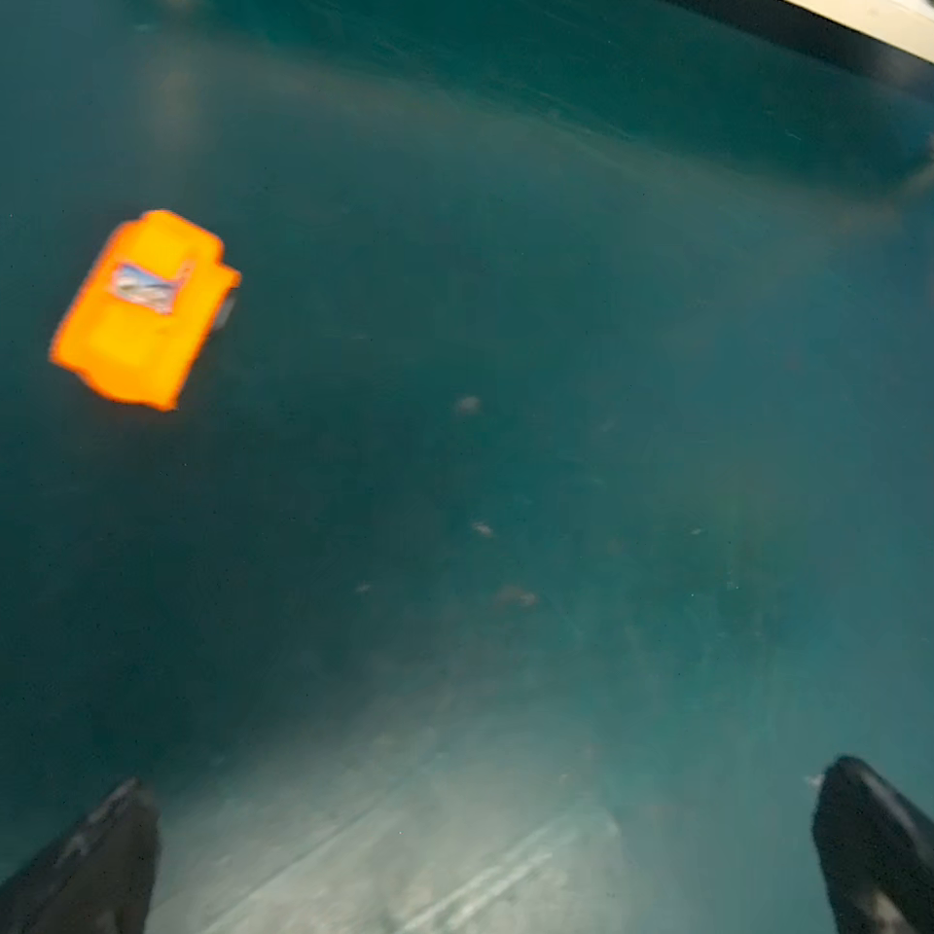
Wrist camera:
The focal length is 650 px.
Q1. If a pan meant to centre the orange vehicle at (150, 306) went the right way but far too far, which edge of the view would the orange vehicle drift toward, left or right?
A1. Right

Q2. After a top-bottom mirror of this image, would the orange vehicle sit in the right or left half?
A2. Left

